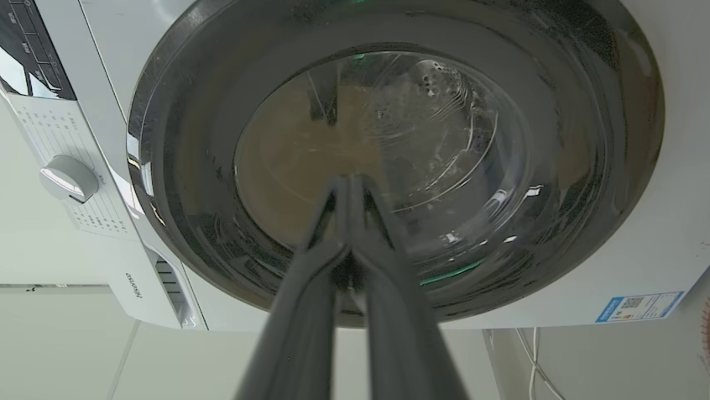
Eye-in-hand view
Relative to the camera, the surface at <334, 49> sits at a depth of 30.9 cm.
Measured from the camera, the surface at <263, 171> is 45.0 cm away.
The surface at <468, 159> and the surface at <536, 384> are 99.4 cm apart.
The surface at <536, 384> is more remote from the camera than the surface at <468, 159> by 73.1 cm.
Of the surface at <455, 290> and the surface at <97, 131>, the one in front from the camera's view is the surface at <97, 131>.
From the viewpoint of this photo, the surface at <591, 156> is 39.4 cm away.
